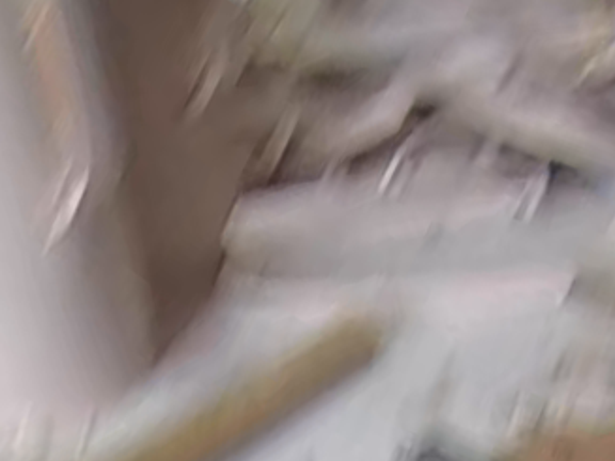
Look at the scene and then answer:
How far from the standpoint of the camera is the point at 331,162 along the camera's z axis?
32.04 inches

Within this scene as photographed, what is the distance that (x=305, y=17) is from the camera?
0.86 m

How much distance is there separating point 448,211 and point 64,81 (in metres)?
0.35

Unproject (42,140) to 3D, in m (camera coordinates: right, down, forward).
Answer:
(-0.123, -0.042, 0.550)

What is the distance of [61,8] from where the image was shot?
515 millimetres

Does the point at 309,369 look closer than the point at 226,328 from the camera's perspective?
Yes

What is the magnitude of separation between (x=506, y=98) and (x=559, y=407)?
278mm

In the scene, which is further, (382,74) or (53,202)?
(382,74)

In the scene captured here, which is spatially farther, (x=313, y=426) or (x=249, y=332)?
(x=249, y=332)

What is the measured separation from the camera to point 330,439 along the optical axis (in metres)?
0.58

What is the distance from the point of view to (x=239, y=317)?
70.1 centimetres

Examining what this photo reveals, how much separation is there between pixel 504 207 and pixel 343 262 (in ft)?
0.41

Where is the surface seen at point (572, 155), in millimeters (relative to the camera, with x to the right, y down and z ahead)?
(176, -51, 812)

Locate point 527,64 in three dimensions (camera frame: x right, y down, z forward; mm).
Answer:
(153, -116, 844)

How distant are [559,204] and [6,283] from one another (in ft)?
1.27

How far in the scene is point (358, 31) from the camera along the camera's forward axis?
84.1 centimetres

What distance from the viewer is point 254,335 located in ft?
2.24

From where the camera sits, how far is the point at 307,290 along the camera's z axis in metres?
0.72

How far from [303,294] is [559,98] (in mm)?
231

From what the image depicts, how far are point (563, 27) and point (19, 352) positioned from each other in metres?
0.42

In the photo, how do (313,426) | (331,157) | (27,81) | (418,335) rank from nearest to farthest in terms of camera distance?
1. (27,81)
2. (313,426)
3. (418,335)
4. (331,157)

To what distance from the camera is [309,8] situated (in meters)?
0.86

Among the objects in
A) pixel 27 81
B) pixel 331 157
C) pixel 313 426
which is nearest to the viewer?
pixel 27 81
